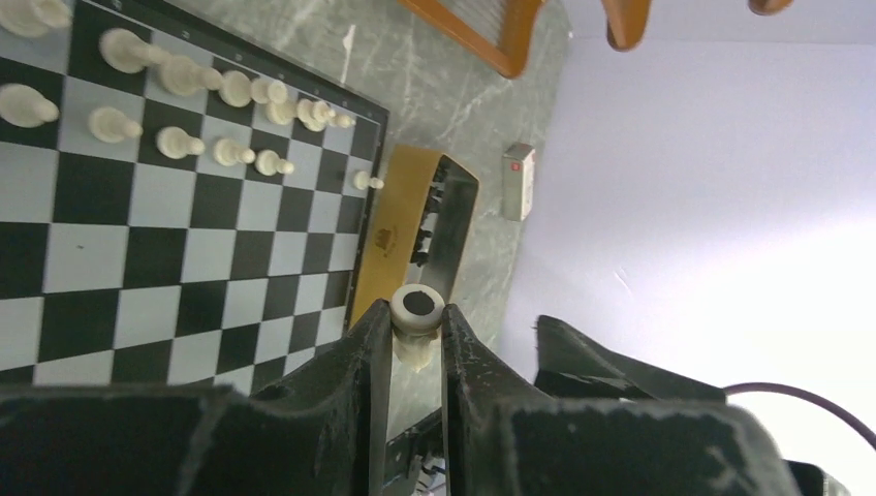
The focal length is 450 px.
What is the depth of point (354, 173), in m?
0.366
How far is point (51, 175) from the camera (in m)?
0.187
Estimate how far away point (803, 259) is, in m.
0.732
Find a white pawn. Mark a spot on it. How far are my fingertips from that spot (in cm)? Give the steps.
Where the fingertips would meet: at (418, 303), depth ≈ 14.9 cm
White pawn: at (28, 111), depth ≈ 17.2 cm
Forward = object depth − fingertip depth = 17.2 − 14.9 = 2.3 cm
Right of the fingertips ≈ -15.3 cm
Down from the fingertips ≈ -7.2 cm
Straight-line distance = √(forward² + right² + down²) = √(2.3² + (-15.3)² + (-7.2)²) = 17.1 cm
